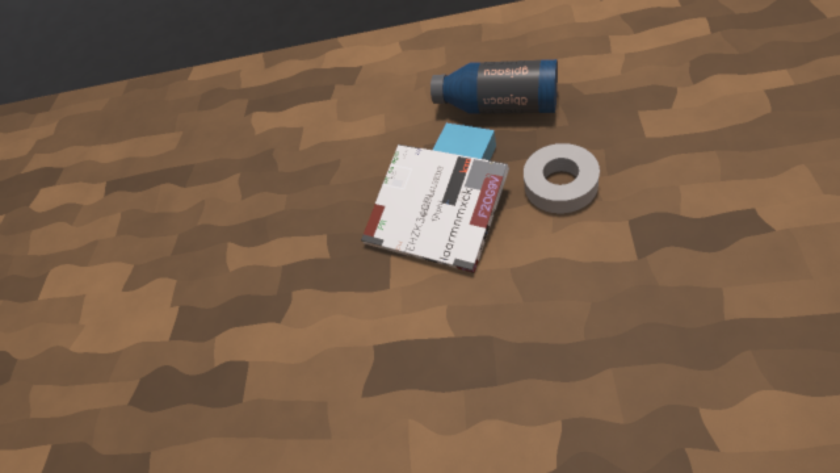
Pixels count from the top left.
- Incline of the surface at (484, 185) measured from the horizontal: 14°
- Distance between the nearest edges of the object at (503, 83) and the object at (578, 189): 4.6 cm
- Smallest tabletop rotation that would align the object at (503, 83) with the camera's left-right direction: 12°
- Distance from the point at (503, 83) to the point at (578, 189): 13.5 cm
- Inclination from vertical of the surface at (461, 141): 90°
